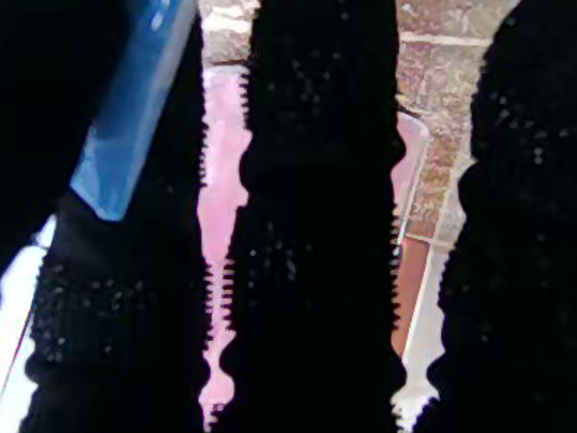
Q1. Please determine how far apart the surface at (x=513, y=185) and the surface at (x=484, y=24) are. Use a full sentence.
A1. Measured point to point, the surface at (x=513, y=185) and the surface at (x=484, y=24) are 7.0 centimetres apart.

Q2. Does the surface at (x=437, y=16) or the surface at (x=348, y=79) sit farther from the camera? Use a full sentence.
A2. Between the surface at (x=437, y=16) and the surface at (x=348, y=79), the more distant from the lens is the surface at (x=437, y=16).

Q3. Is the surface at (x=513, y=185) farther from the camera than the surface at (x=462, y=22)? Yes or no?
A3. No.

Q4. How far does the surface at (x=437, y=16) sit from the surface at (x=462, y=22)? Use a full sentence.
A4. The surface at (x=462, y=22) and the surface at (x=437, y=16) are 0.5 centimetres apart.

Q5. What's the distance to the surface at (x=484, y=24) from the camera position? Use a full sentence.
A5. From the viewpoint of this photo, the surface at (x=484, y=24) is 15.4 centimetres away.

